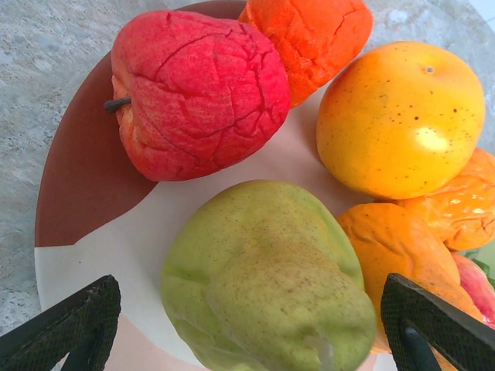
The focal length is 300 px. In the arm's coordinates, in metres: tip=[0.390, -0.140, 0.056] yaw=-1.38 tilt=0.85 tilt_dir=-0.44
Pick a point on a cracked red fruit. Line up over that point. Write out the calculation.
Cracked red fruit: at (202, 100)
Where the gripper would land: (250, 291)
Gap right in the image ~ -0.021 m
Gap up in the image ~ 0.056 m
Image right, in the arm's axes = (cos(yaw), sin(yaw)) = (cos(-1.38), sin(-1.38)) = (0.190, -0.982)
Image up, in the arm's axes = (-sin(yaw), cos(yaw)) = (0.982, 0.190)
Move = gap right * image right + gap up * image up = -0.021 * (0.190, -0.982) + 0.056 * (0.982, 0.190) = (0.051, 0.031) m
Target = tip + move = (0.390, -0.140) + (0.051, 0.031) = (0.441, -0.109) m
Distance to move = sqrt(0.051**2 + 0.031**2) = 0.060 m
Already lined up (within 0.02 m)? 0.060 >= 0.02, so no
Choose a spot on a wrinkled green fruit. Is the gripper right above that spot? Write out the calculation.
Wrinkled green fruit: at (264, 294)
Where the gripper would land: (250, 291)
Gap right in the image ~ -0.013 m (as if seen from straight overhead; perspective puts the point's pixel right of the landing spot)
Gap up in the image ~ 0.005 m
Image right, in the arm's axes = (cos(yaw), sin(yaw)) = (cos(-1.38), sin(-1.38)) = (0.190, -0.982)
Image up, in the arm's axes = (-sin(yaw), cos(yaw)) = (0.982, 0.190)
Move = gap right * image right + gap up * image up = -0.013 * (0.190, -0.982) + 0.005 * (0.982, 0.190) = (0.002, 0.014) m
Target = tip + move = (0.390, -0.140) + (0.002, 0.014) = (0.392, -0.126) m
Distance to move = sqrt(0.002**2 + 0.014**2) = 0.014 m
Lined up (within 0.02 m)? 0.014 < 0.02, so yes
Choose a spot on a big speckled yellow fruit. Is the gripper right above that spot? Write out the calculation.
Big speckled yellow fruit: at (401, 116)
Where the gripper would land: (250, 291)
Gap right in the image ~ 0.064 m
Gap up in the image ~ 0.066 m
Image right, in the arm's axes = (cos(yaw), sin(yaw)) = (cos(-1.38), sin(-1.38)) = (0.190, -0.982)
Image up, in the arm's axes = (-sin(yaw), cos(yaw)) = (0.982, 0.190)
Move = gap right * image right + gap up * image up = 0.064 * (0.190, -0.982) + 0.066 * (0.982, 0.190) = (0.077, -0.050) m
Target = tip + move = (0.390, -0.140) + (0.077, -0.050) = (0.467, -0.190) m
Distance to move = sqrt(0.077**2 + (-0.050)**2) = 0.092 m
Lined up (within 0.02 m)? 0.092 >= 0.02, so no
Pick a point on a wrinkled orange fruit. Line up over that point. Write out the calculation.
Wrinkled orange fruit: at (458, 212)
Where the gripper would land: (250, 291)
Gap right in the image ~ 0.139 m
Gap up in the image ~ 0.030 m
Image right, in the arm's axes = (cos(yaw), sin(yaw)) = (cos(-1.38), sin(-1.38)) = (0.190, -0.982)
Image up, in the arm's axes = (-sin(yaw), cos(yaw)) = (0.982, 0.190)
Move = gap right * image right + gap up * image up = 0.139 * (0.190, -0.982) + 0.030 * (0.982, 0.190) = (0.056, -0.131) m
Target = tip + move = (0.390, -0.140) + (0.056, -0.131) = (0.446, -0.271) m
Distance to move = sqrt(0.056**2 + (-0.131)**2) = 0.142 m
Already lined up (within 0.02 m)? 0.142 >= 0.02, so no
